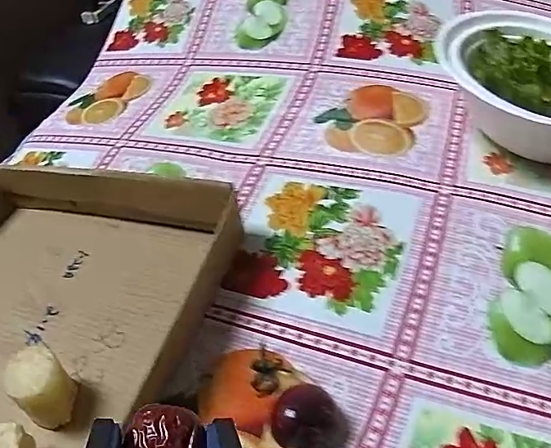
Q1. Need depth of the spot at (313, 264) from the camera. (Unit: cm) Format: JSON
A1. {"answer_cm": 27}

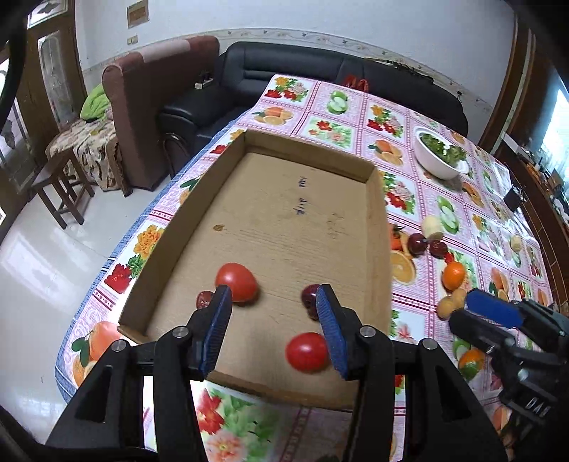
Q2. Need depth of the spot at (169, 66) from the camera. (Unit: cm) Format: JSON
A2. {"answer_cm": 91}

